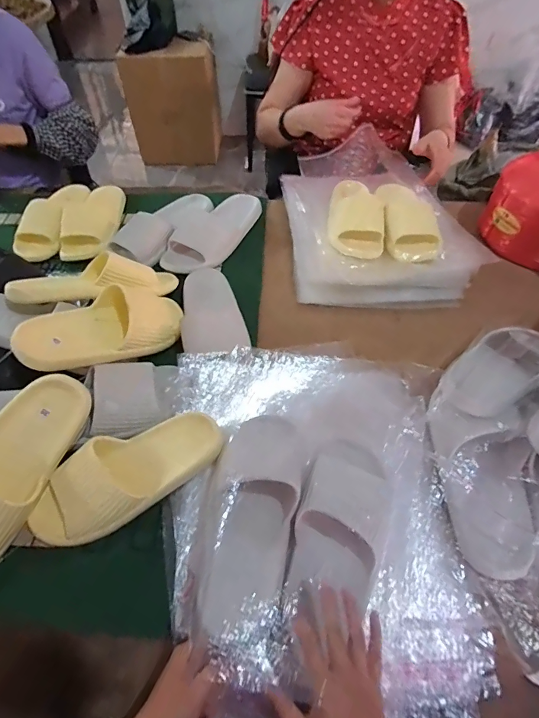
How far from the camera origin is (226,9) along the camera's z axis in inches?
71.99

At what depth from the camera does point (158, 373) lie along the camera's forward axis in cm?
58.5

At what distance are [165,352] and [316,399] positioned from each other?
9.94 inches

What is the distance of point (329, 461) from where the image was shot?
0.519m

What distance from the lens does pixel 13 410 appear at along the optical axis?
1.570 feet

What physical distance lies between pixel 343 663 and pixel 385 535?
143mm

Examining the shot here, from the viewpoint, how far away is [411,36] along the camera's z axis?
88.6 centimetres

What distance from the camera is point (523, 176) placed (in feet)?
2.458

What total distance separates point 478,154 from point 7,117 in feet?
4.067

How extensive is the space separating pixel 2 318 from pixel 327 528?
56.8 centimetres

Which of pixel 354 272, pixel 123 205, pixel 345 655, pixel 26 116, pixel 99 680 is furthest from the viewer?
pixel 26 116

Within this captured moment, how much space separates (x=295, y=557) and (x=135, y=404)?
0.959 ft

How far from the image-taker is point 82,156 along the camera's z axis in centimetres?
105.3

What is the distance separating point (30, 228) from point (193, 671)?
2.702 ft

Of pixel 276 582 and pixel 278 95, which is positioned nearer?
pixel 276 582

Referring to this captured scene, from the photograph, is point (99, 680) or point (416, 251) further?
point (416, 251)

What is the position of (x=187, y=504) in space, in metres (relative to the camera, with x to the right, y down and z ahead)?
(-0.106, 0.187, 0.508)

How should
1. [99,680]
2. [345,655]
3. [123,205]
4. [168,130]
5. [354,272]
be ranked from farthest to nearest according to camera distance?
[168,130]
[123,205]
[354,272]
[99,680]
[345,655]

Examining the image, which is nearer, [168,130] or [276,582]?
[276,582]

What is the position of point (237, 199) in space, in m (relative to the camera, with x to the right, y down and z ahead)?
(-0.069, -0.343, 0.851)

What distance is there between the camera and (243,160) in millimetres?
2140

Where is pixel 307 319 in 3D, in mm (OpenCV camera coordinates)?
(71, -74, 747)

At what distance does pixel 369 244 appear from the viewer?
2.405 feet
